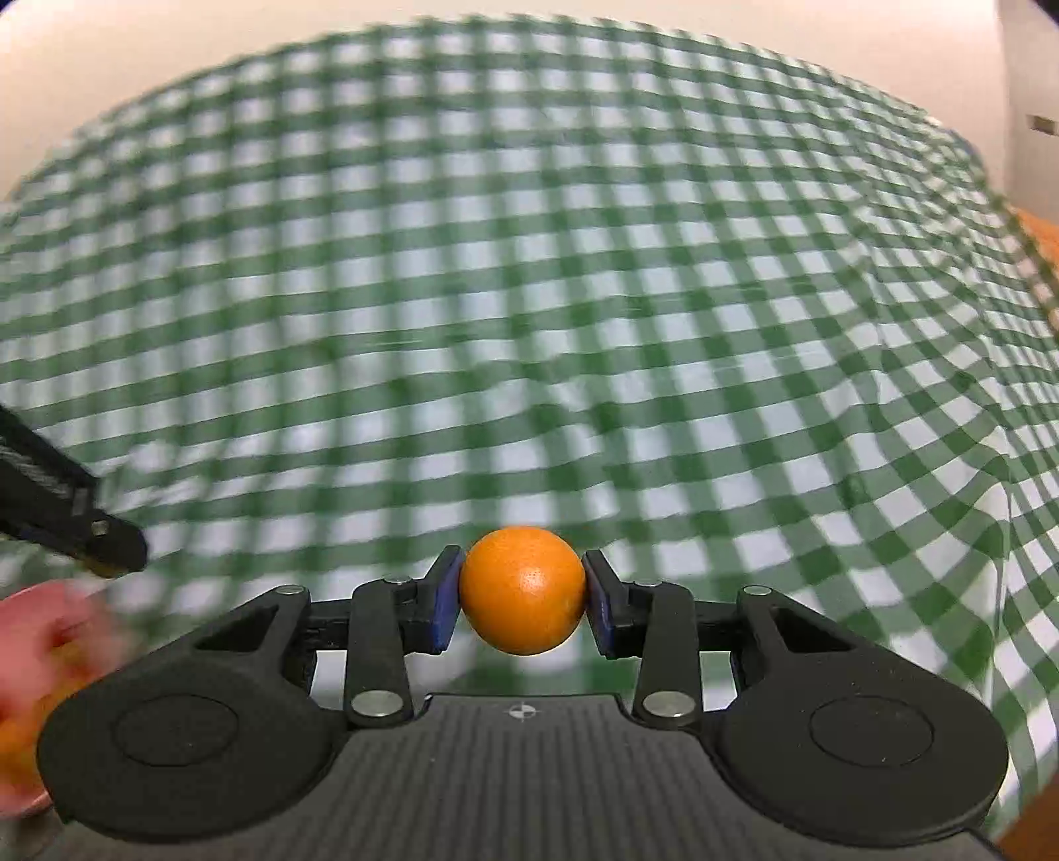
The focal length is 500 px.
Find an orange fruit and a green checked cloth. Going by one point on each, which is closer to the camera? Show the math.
Orange fruit: at (520, 578), depth: about 11.7 cm
Green checked cloth: at (351, 306), depth: about 46.1 cm
Comparison: 11.7 < 46.1
Closer to the camera: orange fruit
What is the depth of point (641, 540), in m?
0.318
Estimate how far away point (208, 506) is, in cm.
35.5
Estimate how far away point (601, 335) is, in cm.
44.9
